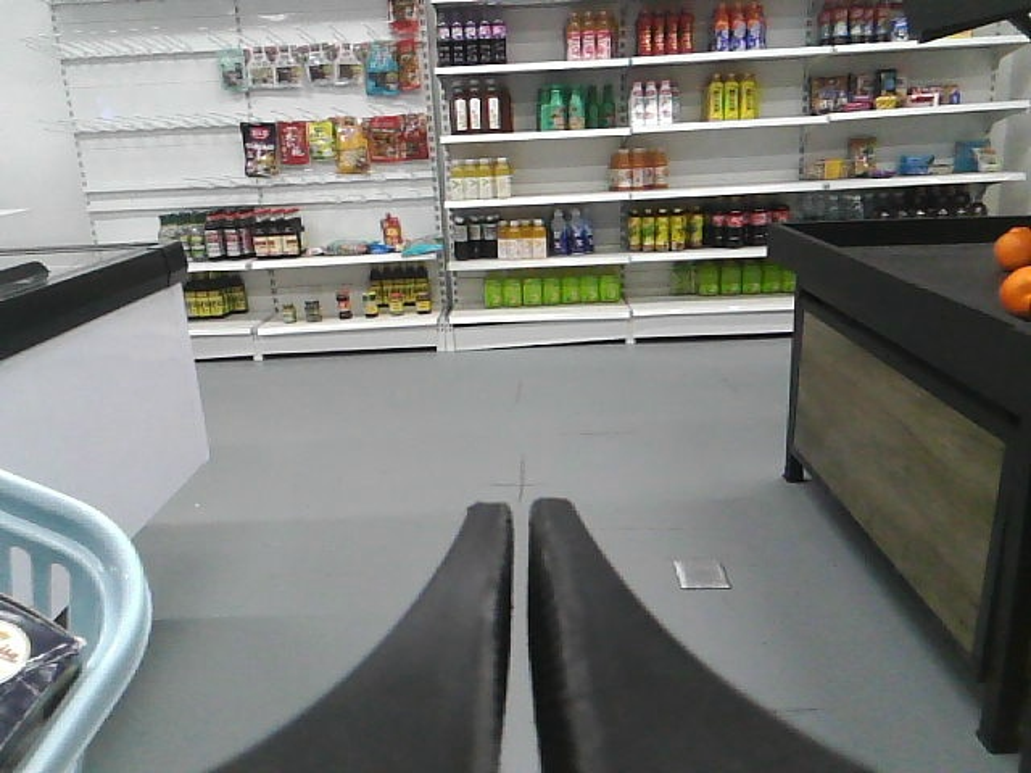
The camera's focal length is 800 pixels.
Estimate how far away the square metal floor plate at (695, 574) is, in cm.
186.7
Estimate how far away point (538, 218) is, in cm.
399.8
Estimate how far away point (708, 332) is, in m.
3.83
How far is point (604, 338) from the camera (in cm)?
383.3
